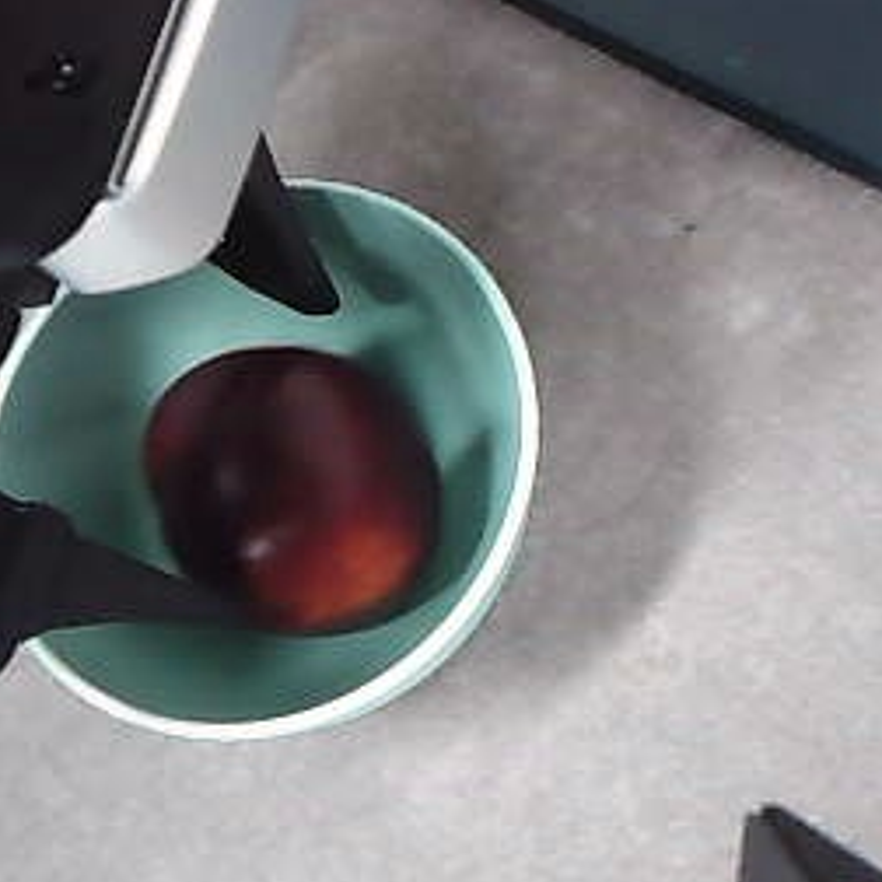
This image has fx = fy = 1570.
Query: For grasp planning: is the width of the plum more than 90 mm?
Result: No.
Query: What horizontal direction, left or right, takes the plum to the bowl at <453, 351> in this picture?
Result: Right.
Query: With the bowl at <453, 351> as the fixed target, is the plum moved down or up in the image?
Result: Up.
